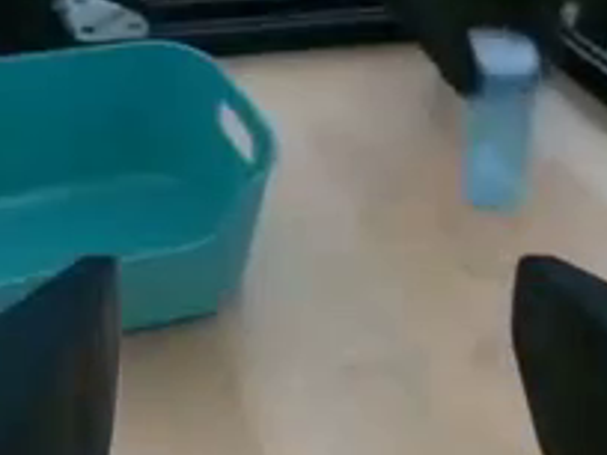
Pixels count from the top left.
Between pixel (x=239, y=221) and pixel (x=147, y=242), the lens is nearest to pixel (x=239, y=221).
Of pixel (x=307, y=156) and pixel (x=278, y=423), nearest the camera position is pixel (x=278, y=423).
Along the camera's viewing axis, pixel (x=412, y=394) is 416 mm out.
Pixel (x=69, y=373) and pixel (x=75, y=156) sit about 431 mm from each other.
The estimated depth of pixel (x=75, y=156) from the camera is 499 mm.
